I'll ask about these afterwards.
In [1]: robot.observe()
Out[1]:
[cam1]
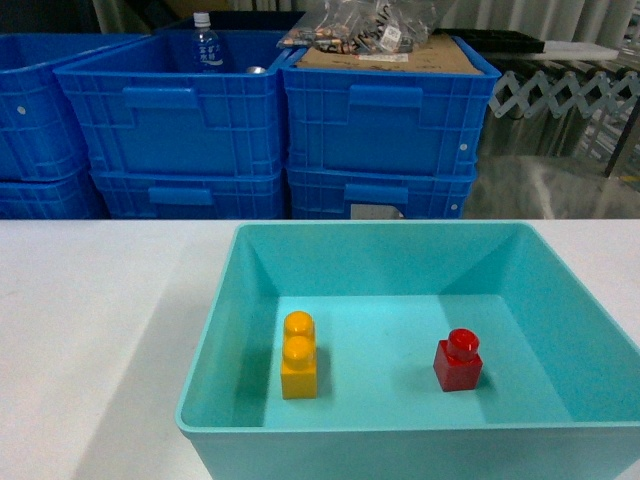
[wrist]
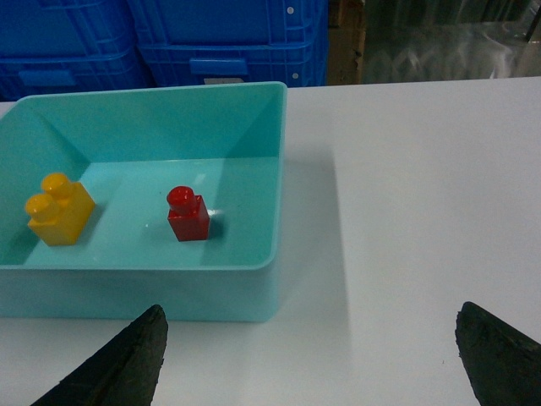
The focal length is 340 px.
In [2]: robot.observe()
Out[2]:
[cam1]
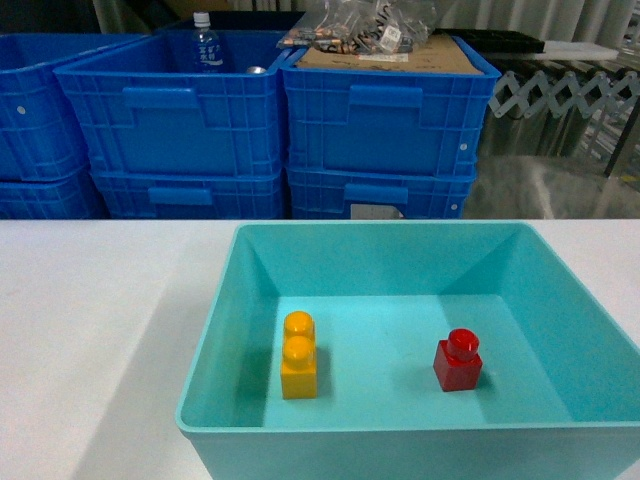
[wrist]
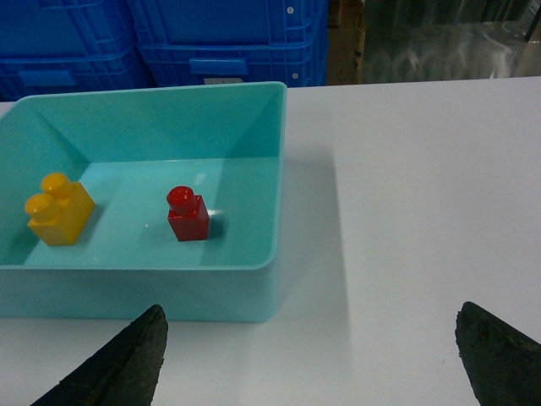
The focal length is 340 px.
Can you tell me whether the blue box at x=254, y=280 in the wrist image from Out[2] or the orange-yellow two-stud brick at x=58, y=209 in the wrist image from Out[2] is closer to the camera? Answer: The blue box is nearer the lens.
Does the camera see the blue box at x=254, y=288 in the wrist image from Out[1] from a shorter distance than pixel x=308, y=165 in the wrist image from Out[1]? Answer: yes
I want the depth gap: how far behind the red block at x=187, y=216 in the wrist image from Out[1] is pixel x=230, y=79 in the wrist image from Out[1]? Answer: Around 0.295 m, I think.
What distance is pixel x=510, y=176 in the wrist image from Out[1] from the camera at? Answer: Roughly 0.392 m from the viewpoint.
